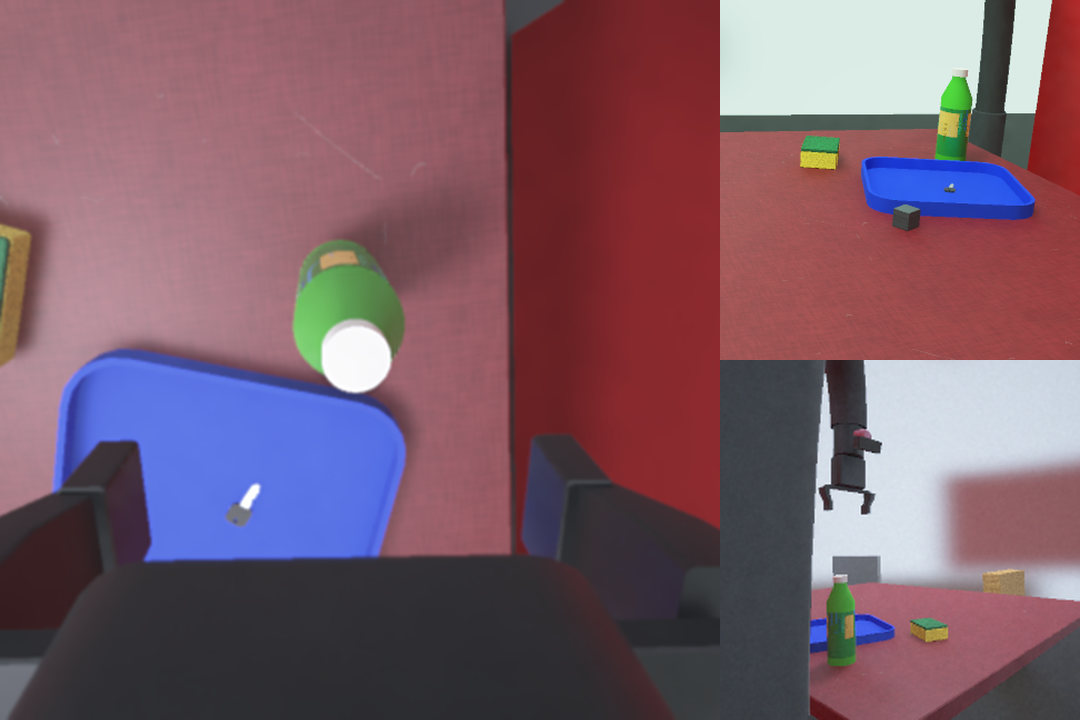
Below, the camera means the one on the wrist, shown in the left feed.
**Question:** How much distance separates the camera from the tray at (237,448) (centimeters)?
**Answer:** 45.8cm.

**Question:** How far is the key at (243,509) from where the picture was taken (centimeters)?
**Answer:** 47.2cm.

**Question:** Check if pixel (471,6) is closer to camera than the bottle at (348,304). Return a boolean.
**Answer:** False

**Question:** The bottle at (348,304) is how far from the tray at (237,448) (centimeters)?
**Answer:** 22.2cm.

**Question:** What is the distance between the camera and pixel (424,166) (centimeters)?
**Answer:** 40.3cm.

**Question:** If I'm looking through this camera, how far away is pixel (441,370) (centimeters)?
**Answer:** 45.2cm.

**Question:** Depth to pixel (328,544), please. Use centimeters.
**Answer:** 49.3cm.

